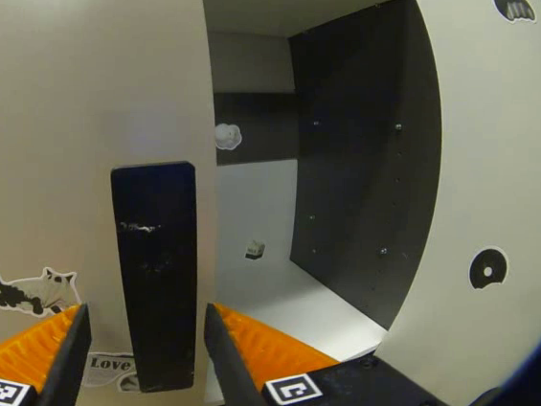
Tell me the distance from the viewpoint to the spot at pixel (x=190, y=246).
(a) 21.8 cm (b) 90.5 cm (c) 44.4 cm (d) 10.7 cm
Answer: d
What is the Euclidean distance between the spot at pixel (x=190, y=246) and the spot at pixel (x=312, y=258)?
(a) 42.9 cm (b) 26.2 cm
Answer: a
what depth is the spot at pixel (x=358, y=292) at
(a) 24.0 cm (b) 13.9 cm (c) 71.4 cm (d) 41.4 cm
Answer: d
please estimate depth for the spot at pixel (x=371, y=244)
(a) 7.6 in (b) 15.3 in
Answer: b
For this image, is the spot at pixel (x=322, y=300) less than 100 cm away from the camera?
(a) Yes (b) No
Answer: a
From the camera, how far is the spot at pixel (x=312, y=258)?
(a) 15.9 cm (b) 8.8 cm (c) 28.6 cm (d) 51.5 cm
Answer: d
